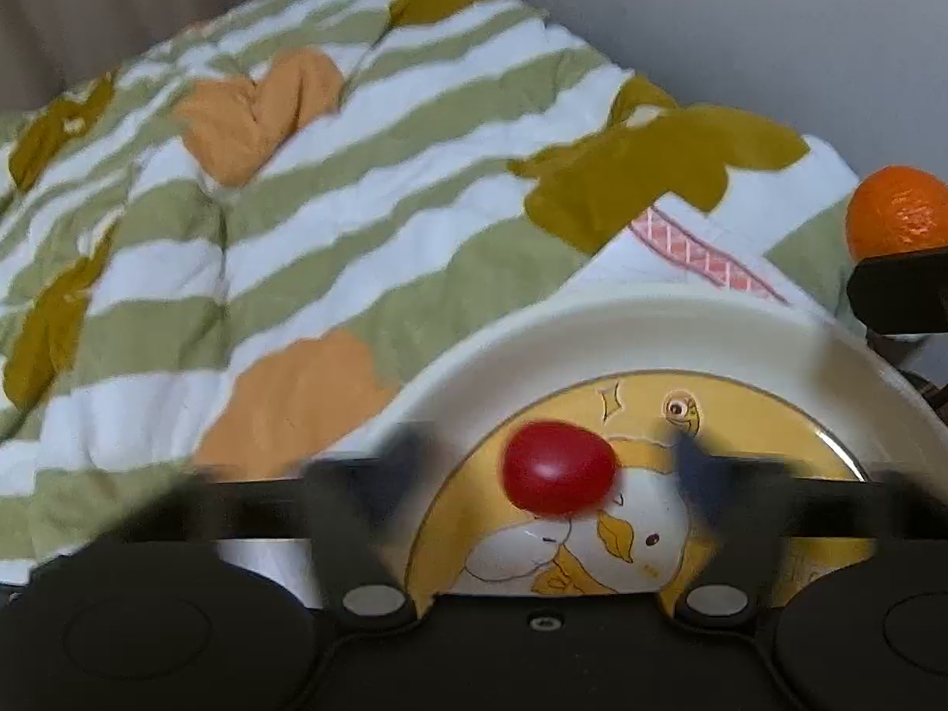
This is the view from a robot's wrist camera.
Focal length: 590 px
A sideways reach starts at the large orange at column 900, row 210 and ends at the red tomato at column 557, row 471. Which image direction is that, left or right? left
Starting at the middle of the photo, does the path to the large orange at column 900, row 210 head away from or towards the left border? away from
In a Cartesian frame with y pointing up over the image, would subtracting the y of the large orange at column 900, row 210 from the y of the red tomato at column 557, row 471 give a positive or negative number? negative
